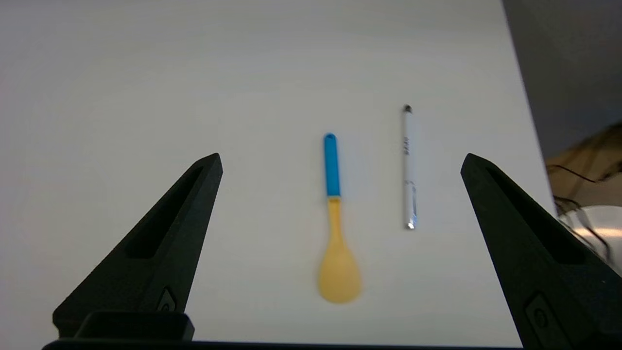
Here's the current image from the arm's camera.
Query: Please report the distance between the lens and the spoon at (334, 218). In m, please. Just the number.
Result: 0.368
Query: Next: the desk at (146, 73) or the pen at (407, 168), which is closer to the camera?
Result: pen
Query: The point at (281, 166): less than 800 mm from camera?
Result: Yes.
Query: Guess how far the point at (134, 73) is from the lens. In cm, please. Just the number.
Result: 46.9
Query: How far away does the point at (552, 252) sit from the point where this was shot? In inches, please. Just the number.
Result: 3.3
